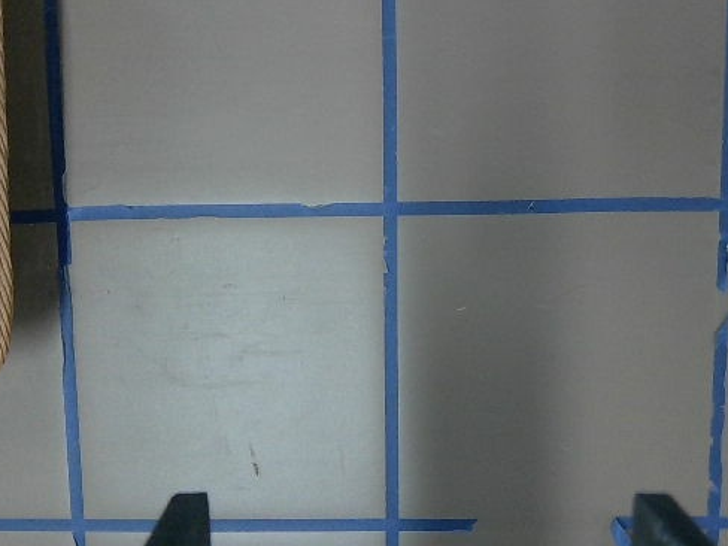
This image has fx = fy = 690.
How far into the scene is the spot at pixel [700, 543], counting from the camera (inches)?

about 4.8 inches

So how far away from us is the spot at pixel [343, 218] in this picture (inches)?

about 19.5 inches

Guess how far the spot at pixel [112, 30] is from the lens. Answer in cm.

about 48.2 centimetres

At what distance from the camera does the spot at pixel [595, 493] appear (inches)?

about 20.3 inches

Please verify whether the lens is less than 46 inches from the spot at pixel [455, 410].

yes

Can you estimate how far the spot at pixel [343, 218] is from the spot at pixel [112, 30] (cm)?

about 20.9 centimetres

